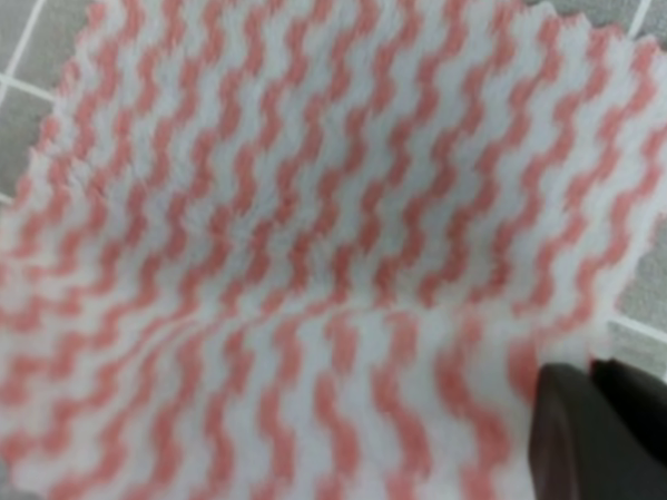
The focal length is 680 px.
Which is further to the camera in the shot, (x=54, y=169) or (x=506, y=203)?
(x=54, y=169)

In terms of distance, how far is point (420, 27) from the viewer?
0.777ft

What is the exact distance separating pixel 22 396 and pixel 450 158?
5.42 inches

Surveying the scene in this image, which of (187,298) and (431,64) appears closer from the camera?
(187,298)

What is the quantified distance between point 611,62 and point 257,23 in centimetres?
12.1

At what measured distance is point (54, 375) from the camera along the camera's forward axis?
0.19 m

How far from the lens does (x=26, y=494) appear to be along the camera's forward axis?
7.58 inches

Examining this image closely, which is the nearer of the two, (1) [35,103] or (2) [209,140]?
(2) [209,140]

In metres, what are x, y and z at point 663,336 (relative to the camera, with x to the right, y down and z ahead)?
(0.106, 0.028, 0.222)

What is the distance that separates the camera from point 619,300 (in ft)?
0.73

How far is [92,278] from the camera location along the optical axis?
19.8cm

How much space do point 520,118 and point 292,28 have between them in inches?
3.52

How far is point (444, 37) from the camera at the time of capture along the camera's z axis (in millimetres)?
236

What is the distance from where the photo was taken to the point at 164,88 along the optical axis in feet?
0.73

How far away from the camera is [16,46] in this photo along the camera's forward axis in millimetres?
252

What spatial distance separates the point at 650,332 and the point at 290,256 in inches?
4.77

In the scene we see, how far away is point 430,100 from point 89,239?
11.4 centimetres

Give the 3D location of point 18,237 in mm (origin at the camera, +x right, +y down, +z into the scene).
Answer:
(-95, -4, 203)

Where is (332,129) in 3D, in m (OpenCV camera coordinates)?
(0.000, -0.036, 0.202)

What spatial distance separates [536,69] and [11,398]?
0.19 metres

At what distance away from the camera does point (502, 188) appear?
187mm
